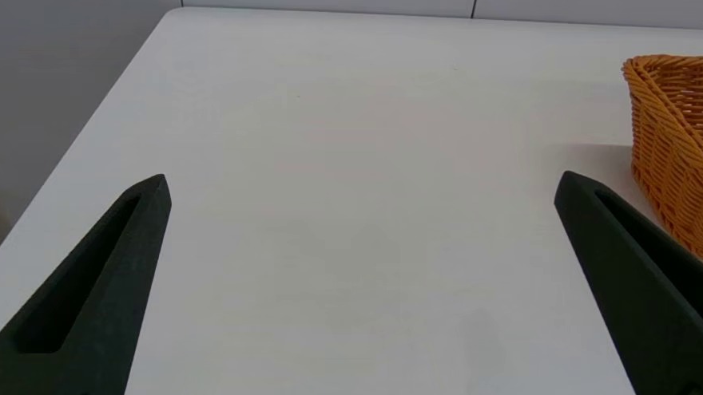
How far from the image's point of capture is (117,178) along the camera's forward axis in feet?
1.389

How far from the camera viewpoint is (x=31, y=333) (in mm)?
75

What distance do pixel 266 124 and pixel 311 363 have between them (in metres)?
0.259

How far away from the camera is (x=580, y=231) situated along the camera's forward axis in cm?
11.4

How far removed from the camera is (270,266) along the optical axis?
1.206 ft

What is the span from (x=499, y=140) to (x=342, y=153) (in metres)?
0.157

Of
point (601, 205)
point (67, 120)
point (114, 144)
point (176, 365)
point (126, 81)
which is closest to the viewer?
point (601, 205)

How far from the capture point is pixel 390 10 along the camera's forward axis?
0.712 metres

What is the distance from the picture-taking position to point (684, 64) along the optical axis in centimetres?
46.4

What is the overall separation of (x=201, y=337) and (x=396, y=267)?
0.473 feet

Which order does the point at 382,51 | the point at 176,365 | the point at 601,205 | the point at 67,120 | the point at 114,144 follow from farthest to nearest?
1. the point at 67,120
2. the point at 382,51
3. the point at 114,144
4. the point at 176,365
5. the point at 601,205

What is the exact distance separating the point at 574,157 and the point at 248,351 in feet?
1.167

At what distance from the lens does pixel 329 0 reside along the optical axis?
27.46 inches

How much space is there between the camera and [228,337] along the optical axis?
321 mm

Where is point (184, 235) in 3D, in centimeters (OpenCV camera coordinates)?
(-12.6, 2.8, 38.3)

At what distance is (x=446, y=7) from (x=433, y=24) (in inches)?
1.39

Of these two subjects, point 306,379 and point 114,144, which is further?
point 114,144

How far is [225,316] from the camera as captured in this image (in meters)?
0.333

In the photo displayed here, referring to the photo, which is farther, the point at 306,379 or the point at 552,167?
the point at 552,167

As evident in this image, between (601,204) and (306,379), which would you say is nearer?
(601,204)

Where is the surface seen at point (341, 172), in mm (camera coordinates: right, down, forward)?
(-9, -21, 452)

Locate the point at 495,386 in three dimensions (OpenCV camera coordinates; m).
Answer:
(0.087, 0.115, 0.313)

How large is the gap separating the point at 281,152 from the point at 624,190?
0.308 metres
